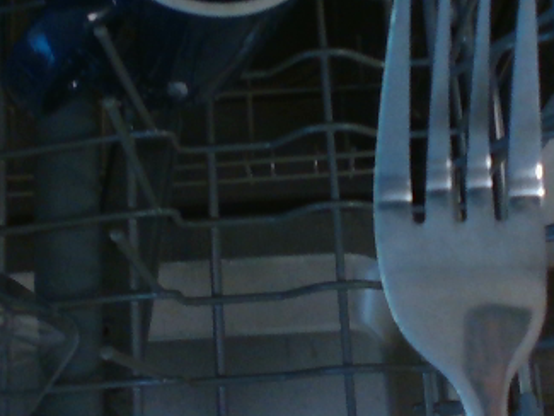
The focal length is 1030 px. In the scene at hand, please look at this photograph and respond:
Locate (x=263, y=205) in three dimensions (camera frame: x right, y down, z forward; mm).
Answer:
(-11, -2, 795)

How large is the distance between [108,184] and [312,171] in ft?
1.178

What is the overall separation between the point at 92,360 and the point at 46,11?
0.132 meters

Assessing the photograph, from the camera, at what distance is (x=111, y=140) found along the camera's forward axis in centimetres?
39.3

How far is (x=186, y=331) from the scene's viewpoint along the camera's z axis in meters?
0.801

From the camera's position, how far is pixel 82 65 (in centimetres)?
33.6

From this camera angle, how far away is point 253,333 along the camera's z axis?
2.630 feet

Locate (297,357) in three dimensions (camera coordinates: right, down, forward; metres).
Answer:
(0.016, 0.115, 0.797)

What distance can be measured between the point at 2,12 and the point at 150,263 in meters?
0.123

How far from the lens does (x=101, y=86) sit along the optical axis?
14.06 inches

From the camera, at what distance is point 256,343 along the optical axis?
801 mm

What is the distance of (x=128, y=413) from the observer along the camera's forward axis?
15.14 inches

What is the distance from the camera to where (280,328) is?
0.801 meters

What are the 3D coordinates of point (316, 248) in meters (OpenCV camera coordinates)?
(0.031, 0.031, 0.808)

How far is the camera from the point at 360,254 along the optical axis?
2.630 ft
